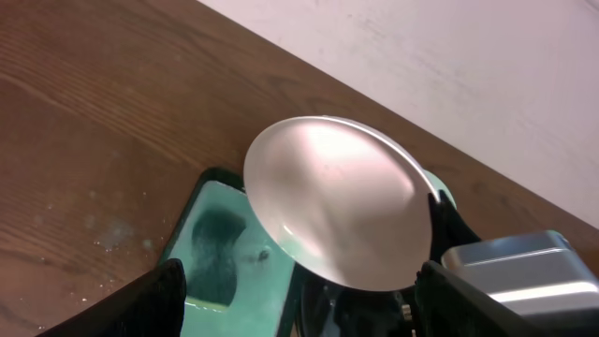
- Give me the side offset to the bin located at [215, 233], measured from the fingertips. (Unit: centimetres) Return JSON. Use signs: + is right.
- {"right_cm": -12.2}
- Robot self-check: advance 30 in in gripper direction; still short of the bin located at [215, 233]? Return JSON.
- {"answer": false}
